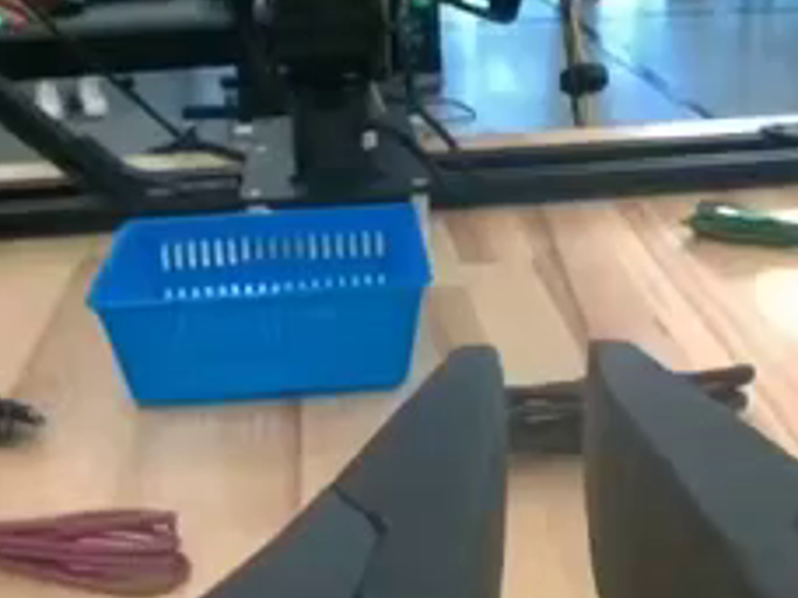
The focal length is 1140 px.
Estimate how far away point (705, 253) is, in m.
0.680
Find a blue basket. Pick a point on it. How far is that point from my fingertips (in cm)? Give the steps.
Where the fingertips would meet: at (551, 387), depth ≈ 10.9 cm
Blue basket: at (257, 305), depth ≈ 49.8 cm
Ahead = object depth − fingertip depth = 49.8 − 10.9 = 38.9 cm
Right of the fingertips ≈ -9.1 cm
Down from the fingertips ≈ 3.0 cm
Total distance = √(ahead² + right² + down²) = √(38.9² + (-9.1)² + 3.0²) = 40.1 cm
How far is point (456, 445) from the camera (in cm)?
8.0
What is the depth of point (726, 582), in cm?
6.9
